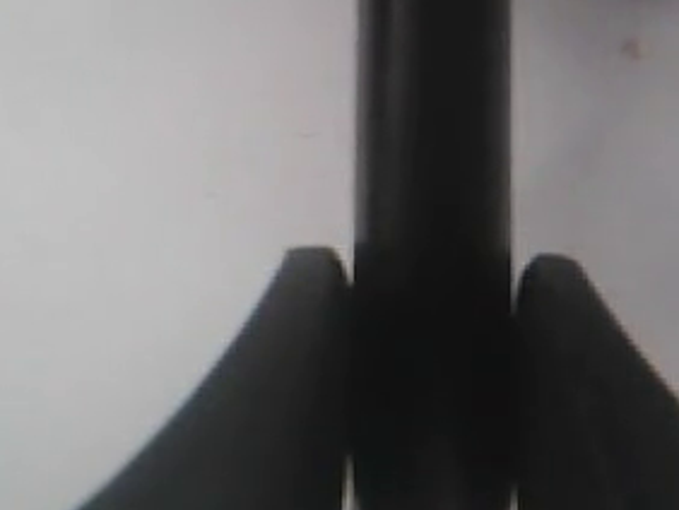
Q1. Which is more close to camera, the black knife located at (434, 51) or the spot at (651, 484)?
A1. The spot at (651, 484) is closer.

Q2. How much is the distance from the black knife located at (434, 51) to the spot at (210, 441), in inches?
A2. I'd say 1.7in.

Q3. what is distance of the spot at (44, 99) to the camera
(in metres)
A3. Close to 0.166m.

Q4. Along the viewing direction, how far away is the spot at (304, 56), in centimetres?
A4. The depth is 15.6cm.

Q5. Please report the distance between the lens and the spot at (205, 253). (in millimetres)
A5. It's roughly 169mm from the lens.

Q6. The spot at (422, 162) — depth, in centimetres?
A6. It's roughly 11.0cm from the lens.

